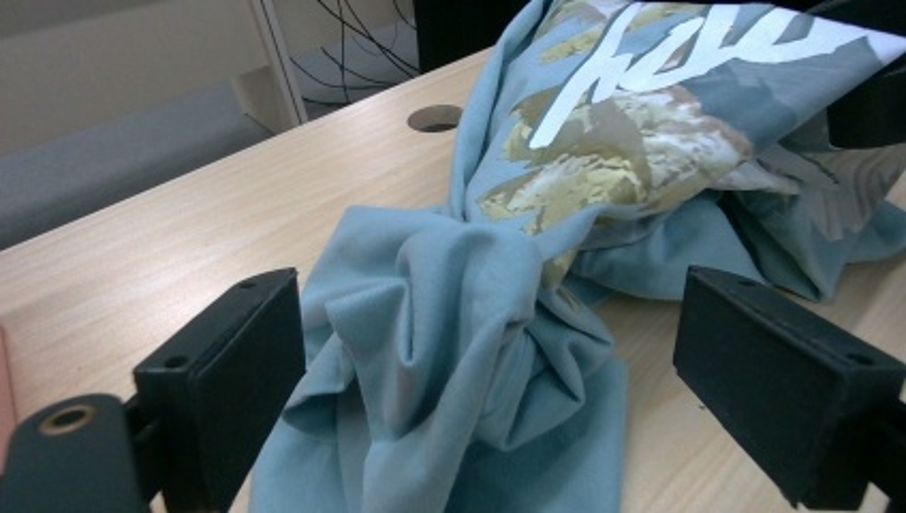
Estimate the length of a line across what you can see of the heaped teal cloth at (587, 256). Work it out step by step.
True span ≈ 25.4 cm
Edges: (321, 256), (883, 256)
Span in the image = 883 - 321 = 562 px
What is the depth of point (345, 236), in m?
0.191
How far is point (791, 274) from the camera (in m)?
0.207
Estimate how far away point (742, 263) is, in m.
0.174
